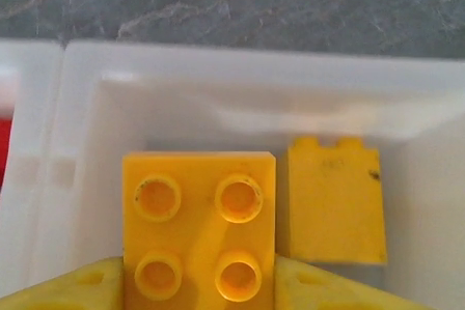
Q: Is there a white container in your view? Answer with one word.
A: Yes
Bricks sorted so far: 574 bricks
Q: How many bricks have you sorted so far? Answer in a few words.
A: 574 bricks
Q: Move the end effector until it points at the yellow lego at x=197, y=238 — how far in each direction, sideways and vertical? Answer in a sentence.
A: Shift 0.1 cm to the left and 1.5 cm up.
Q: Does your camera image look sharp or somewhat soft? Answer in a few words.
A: Somewhat soft
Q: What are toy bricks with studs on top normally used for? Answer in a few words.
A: Building things in play
